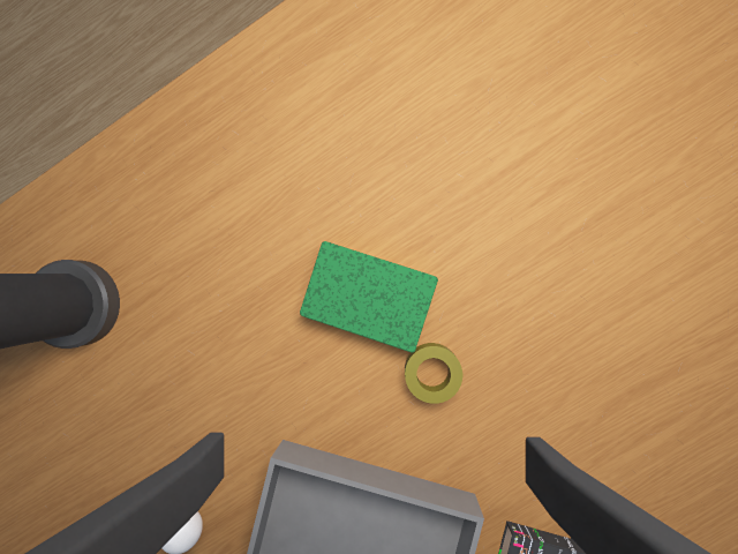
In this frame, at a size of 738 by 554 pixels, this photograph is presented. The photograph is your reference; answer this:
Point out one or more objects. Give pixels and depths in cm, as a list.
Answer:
- ball (186,536): 37.2 cm
- sponge (368,296): 36.7 cm

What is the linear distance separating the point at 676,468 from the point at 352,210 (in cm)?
39.9

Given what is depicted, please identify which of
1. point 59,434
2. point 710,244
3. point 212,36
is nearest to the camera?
point 710,244

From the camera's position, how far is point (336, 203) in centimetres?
39.5

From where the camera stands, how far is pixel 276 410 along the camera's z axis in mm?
400

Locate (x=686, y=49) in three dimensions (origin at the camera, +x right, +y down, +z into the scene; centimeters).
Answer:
(30.2, -21.6, 37.3)

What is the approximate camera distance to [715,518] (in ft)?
1.23

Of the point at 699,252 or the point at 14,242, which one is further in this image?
the point at 14,242

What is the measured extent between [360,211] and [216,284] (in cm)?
16.6

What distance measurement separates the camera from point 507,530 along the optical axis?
383 mm

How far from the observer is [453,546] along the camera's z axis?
0.39m

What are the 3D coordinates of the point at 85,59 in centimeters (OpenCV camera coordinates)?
(-92.6, -71.1, 128.4)

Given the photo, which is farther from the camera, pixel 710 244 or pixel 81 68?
pixel 81 68

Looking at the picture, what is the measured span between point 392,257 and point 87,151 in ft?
1.11

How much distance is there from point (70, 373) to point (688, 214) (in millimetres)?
641

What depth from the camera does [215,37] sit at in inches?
49.44

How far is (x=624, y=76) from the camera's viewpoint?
376 millimetres

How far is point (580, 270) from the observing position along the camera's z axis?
38.0cm
